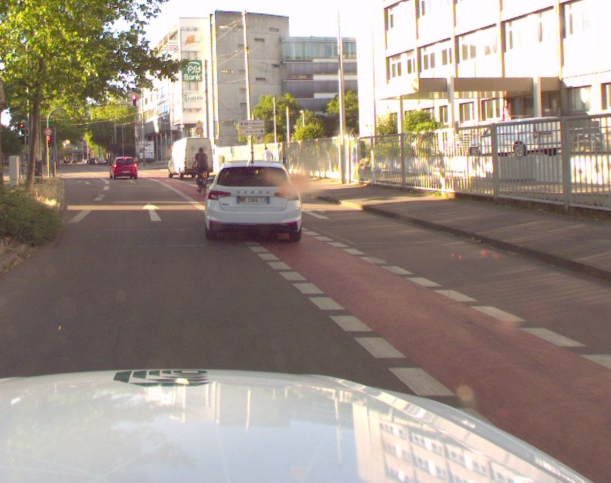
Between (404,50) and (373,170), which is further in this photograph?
(404,50)

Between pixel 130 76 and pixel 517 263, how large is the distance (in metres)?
17.1

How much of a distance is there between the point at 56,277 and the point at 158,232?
4.30 m

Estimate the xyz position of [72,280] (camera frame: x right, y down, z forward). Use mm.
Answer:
(-2879, 526, 6729)

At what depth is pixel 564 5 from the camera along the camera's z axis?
3909 cm

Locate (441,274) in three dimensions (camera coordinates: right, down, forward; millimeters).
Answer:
(1605, 369, 8160)

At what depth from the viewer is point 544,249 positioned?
9.73 m

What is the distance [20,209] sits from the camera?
30.8ft

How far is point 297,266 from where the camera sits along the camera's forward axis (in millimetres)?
8197

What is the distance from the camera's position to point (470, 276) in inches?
324

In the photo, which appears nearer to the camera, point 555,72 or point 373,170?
point 373,170

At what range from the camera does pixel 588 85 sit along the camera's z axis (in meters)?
38.8

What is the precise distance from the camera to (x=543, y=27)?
136 ft

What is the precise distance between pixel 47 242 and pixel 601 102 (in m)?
36.4

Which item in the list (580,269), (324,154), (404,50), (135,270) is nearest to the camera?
(135,270)

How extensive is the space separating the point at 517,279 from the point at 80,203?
13.2 meters

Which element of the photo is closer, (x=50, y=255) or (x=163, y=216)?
(x=50, y=255)

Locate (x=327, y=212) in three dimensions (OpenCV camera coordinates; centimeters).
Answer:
(41, -79, 1581)

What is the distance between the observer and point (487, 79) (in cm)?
3750

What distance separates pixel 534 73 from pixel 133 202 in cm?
3275

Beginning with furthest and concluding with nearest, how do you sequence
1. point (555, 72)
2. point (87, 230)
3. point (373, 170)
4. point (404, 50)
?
point (404, 50) → point (555, 72) → point (373, 170) → point (87, 230)

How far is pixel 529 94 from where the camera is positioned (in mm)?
42638

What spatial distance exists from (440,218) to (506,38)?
34774mm
